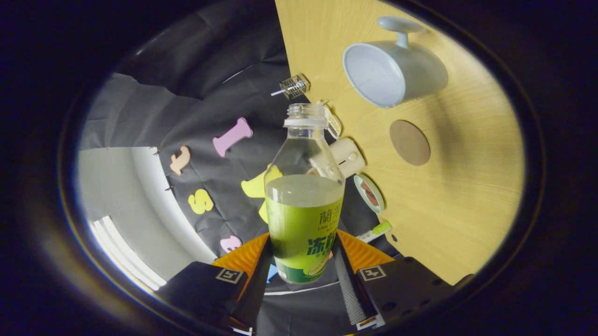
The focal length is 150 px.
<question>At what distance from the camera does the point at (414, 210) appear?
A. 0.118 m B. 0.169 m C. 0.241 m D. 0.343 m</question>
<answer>D</answer>
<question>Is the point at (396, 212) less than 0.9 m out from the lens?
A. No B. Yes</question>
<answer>B</answer>
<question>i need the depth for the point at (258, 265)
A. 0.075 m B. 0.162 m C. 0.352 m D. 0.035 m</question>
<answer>A</answer>
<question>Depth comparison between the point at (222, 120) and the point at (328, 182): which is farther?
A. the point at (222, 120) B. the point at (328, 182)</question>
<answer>A</answer>
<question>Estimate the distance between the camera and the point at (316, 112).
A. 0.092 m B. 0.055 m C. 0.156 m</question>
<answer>A</answer>
